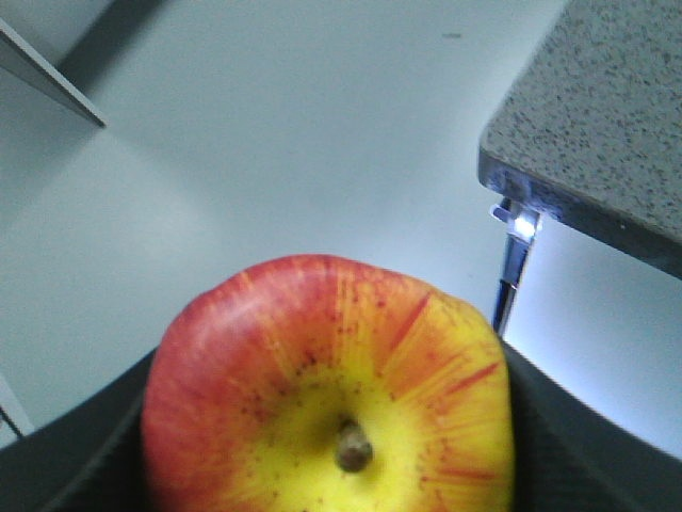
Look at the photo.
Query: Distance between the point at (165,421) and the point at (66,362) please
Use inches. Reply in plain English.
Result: The direct distance between the point at (165,421) and the point at (66,362) works out to 53.4 inches.
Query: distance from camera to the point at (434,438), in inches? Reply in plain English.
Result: Seen from the camera, the point at (434,438) lies at a depth of 3.3 inches.
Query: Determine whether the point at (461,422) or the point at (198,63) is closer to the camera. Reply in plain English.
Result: Comparing the point at (461,422) and the point at (198,63), the smaller distance from the camera belongs to the point at (461,422).
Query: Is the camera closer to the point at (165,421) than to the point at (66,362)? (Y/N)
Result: Y
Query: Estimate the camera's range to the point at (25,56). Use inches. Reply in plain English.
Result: From the lens, the point at (25,56) is about 50.3 inches away.
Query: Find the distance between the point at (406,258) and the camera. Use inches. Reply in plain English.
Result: The depth of the point at (406,258) is 46.1 inches.
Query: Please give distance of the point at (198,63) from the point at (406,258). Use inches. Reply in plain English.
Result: The Euclidean distance from the point at (198,63) to the point at (406,258) measures 32.9 inches.
